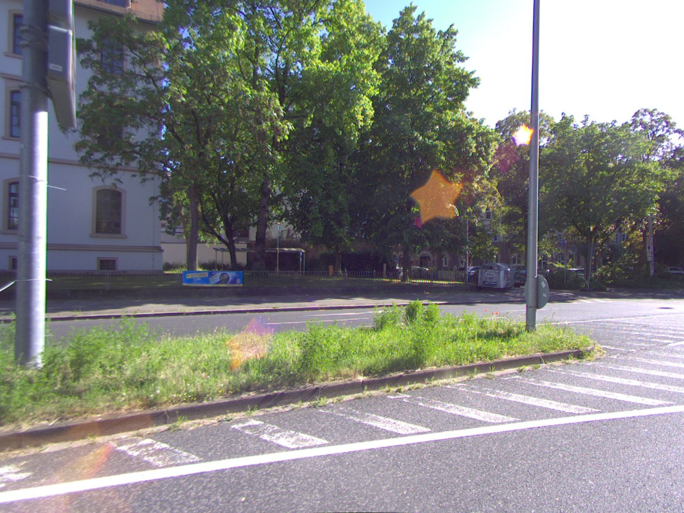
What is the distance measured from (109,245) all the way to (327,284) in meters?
11.4

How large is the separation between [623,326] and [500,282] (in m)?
14.7

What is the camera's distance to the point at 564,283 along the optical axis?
26.8m

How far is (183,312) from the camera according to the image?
45.9 ft

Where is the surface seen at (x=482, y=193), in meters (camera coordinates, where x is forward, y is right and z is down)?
(24.83, 8.46, -3.61)

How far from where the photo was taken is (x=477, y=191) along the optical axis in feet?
81.0

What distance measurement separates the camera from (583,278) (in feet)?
90.4

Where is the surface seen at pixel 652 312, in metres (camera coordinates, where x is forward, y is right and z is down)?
(12.18, 9.36, 1.62)

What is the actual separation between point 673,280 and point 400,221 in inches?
1008

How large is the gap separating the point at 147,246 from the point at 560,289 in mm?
23301

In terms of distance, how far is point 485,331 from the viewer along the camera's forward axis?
6.72m

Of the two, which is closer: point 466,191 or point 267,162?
point 267,162

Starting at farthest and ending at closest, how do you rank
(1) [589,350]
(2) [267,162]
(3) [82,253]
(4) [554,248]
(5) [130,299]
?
1. (4) [554,248]
2. (3) [82,253]
3. (2) [267,162]
4. (5) [130,299]
5. (1) [589,350]

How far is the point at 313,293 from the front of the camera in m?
19.3

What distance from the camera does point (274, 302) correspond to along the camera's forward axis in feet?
51.3

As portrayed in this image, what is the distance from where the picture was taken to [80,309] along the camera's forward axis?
13600 millimetres

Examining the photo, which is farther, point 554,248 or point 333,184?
point 554,248

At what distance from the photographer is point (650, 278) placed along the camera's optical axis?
3261 cm

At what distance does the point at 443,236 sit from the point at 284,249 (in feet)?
82.9

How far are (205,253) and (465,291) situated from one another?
111 ft

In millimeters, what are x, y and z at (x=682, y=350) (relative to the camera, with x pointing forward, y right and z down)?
(6815, 5779, 1525)

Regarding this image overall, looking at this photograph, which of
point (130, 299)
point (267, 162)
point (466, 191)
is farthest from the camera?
point (466, 191)

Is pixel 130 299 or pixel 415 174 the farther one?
pixel 415 174
